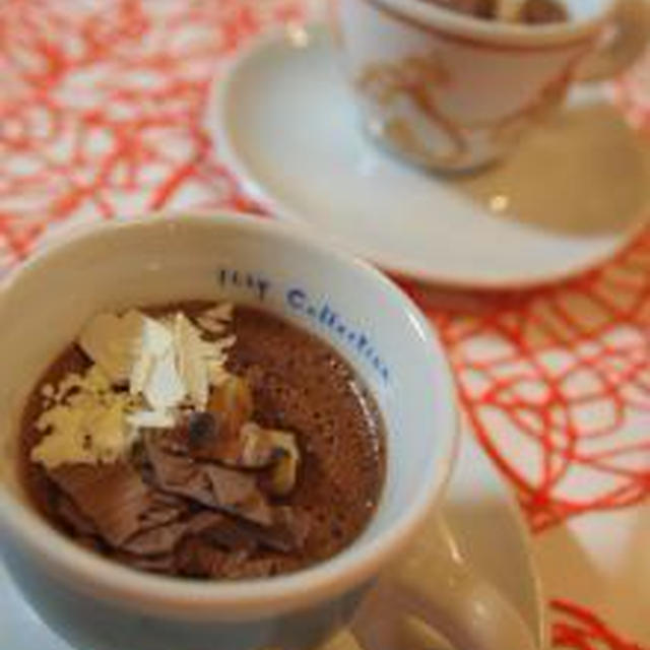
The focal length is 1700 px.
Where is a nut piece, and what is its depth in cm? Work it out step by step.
Location: (283, 462)
Edges: (283, 432), (284, 496)
Size in pixels = √((284 - 283)² + (496 - 432)²) = 64 px
True size ≈ 1.1 cm
Depth = focal length × true size / size in pixels = 1700 × 1.1 / 64 = 29.2 cm
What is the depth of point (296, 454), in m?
0.297
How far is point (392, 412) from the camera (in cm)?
30.8
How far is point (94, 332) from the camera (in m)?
0.310
